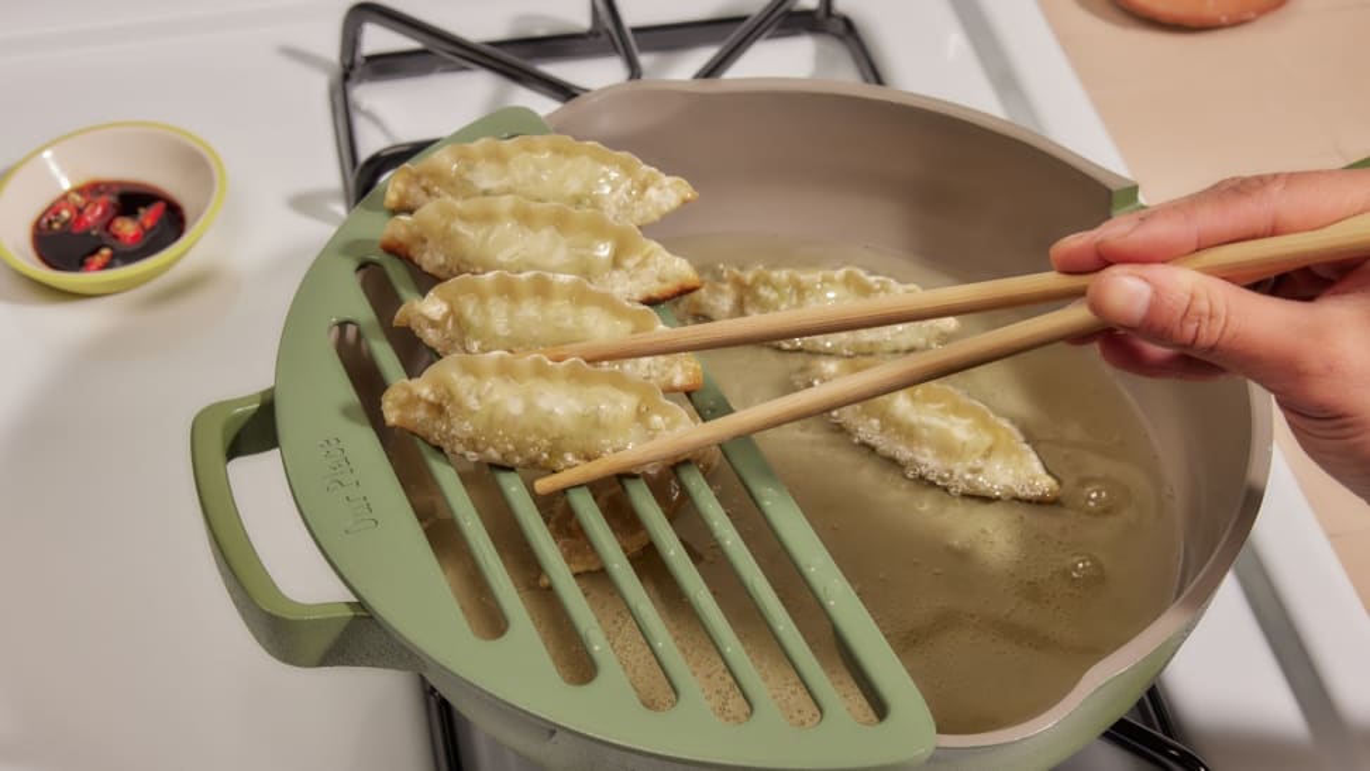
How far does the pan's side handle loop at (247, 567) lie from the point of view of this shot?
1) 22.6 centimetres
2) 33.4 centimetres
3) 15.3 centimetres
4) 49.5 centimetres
4)
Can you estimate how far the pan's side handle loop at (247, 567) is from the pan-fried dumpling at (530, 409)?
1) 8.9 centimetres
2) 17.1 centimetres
1)
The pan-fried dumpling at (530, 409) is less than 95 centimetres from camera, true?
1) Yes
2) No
1)
